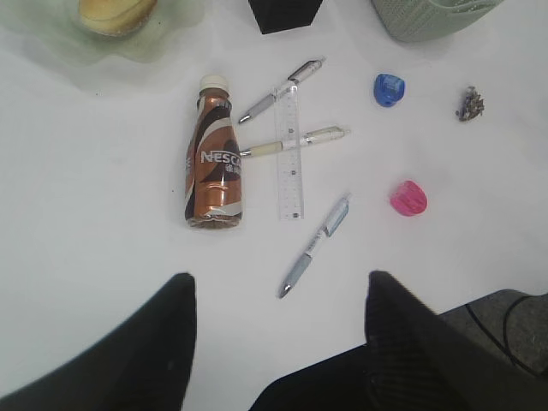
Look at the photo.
What would you say the width of the brown Nescafe coffee bottle is? A rough figure will do. Tell me briefly. Answer: Around 5 centimetres across.
In the real world, how long is the ruler? A rough figure will do. Tell me briefly. Answer: Approximately 16 centimetres.
What's your best estimate of how long the brown Nescafe coffee bottle is? A rough figure will do. Tell me briefly. Answer: About 16 centimetres.
